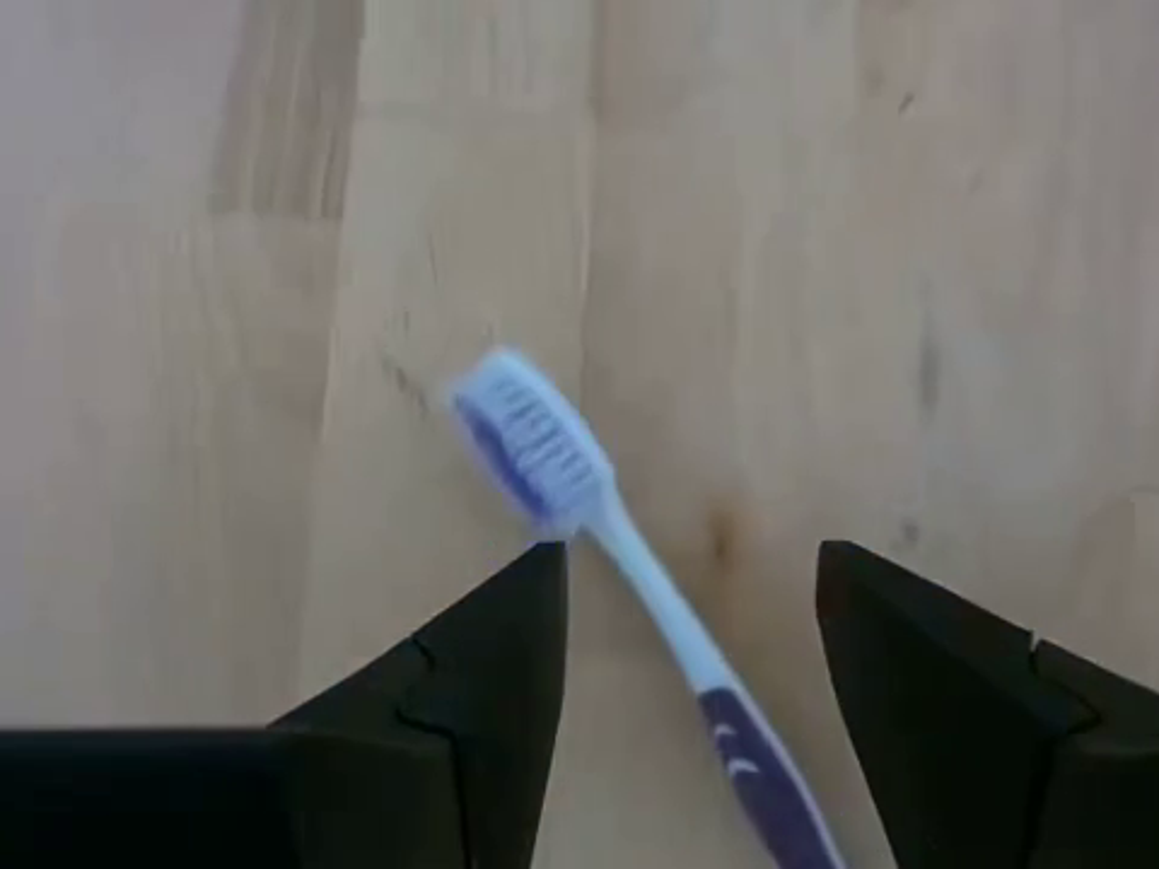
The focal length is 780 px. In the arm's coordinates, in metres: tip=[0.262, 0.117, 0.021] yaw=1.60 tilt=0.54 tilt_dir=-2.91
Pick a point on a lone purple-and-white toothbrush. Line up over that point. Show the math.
Lone purple-and-white toothbrush: at (568, 483)
Where the gripper would land: (696, 570)
Error right in the picture ≈ -0.022 m
Error up in the picture ≈ 0.015 m
Picture right, in the arm's axes = (cos(yaw), sin(yaw)) = (cos(1.60), sin(1.60)) = (-0.029, 1.000)
Picture up, in the arm's axes = (-sin(yaw), cos(yaw)) = (-1.000, -0.029)
Move = error right × picture right + error up × picture up = -0.022 × (-0.029, 1.000) + 0.015 × (-1.000, -0.029) = (-0.014, -0.022) m
New position = tip + move = (0.262, 0.117) + (-0.014, -0.022) = (0.248, 0.095) m
Distance to move = √((-0.014)² + (-0.022)²) = 0.026 m
Lined up already (within 0.02 m)? 0.026 ≥ 0.02, so no
